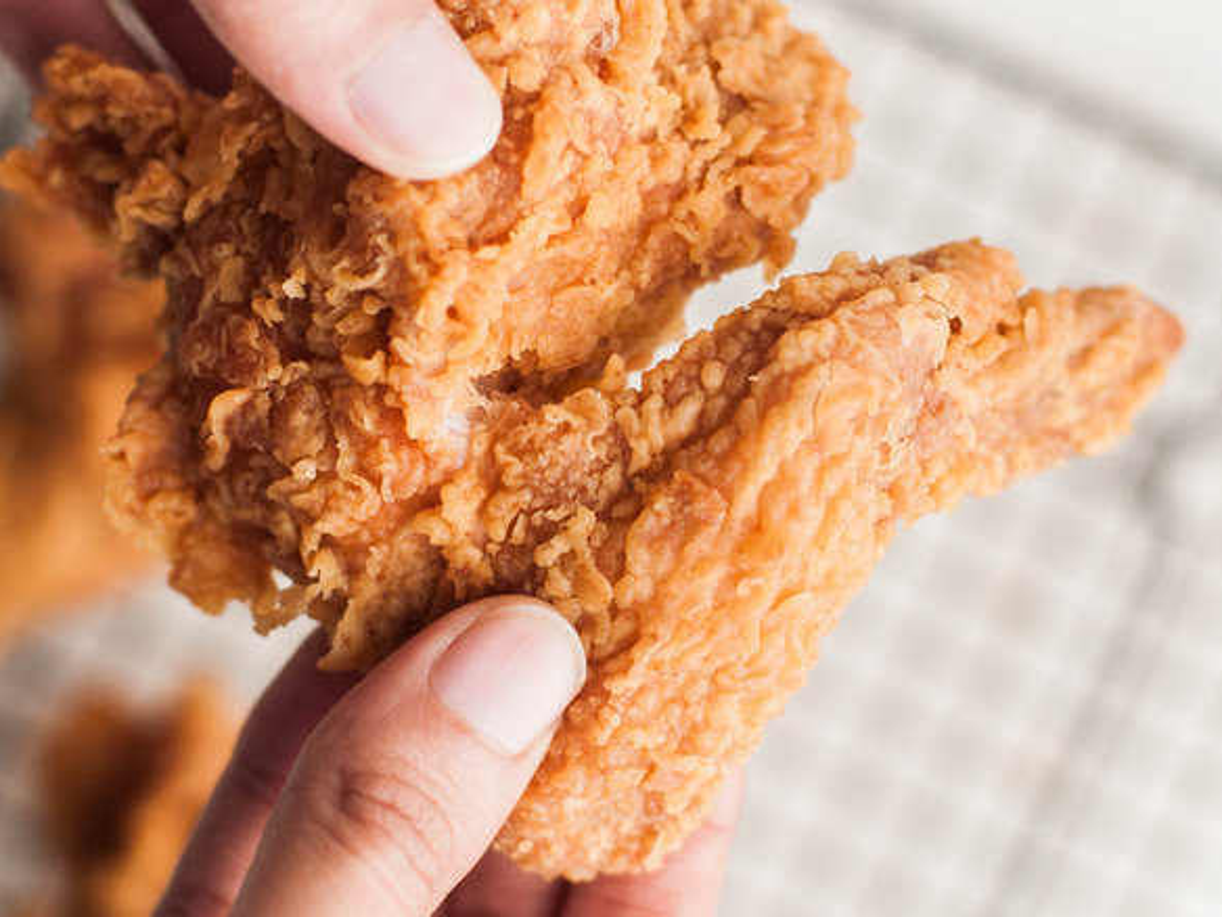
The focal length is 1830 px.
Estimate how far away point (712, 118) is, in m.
0.22
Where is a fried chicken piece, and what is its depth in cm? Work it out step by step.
Position in the image: (762, 507)
Edge pixels: (499, 840), (1133, 294)
Size in pixels = √((1133 - 499)² + (840 - 294)²) = 837 px
True size ≈ 9.8 cm
Depth = focal length · true size / size in pixels = 1830 · 9.8 / 837 = 21.4 cm
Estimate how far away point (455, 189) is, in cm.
20.8
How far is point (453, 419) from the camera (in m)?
0.22
